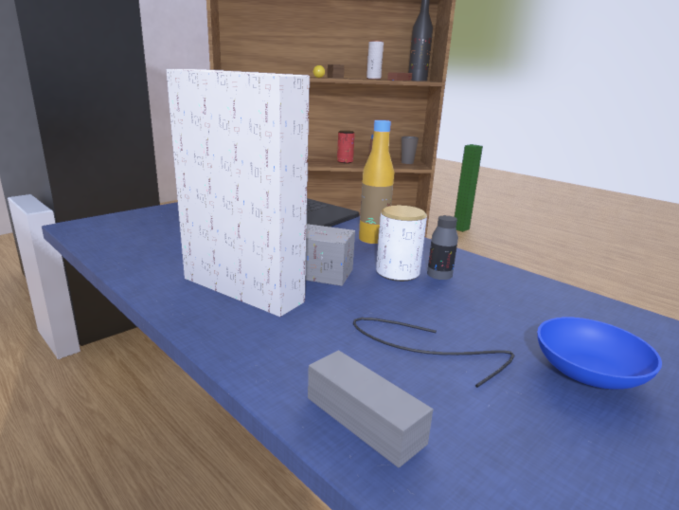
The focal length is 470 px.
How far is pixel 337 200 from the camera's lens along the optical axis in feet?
6.726

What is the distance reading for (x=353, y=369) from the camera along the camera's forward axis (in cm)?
47.4

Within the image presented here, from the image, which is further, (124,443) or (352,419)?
(124,443)

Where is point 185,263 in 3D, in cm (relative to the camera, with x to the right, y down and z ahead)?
(-24.3, 1.3, 73.6)

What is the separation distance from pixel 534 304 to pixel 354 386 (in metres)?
0.396

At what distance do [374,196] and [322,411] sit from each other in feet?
1.676

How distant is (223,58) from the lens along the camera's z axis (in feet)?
5.906

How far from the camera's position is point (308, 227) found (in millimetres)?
790

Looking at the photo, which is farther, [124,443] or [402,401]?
[124,443]

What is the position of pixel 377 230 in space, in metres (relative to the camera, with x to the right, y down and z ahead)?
(0.074, -0.047, 0.927)

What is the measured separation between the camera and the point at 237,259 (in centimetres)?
66.5

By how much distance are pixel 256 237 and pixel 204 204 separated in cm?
10.3

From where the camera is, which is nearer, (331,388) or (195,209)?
(331,388)

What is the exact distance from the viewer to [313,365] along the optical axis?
0.476 m

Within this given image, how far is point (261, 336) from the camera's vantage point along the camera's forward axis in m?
0.603

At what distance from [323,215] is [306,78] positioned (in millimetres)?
497

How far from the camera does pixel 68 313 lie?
164.1 centimetres
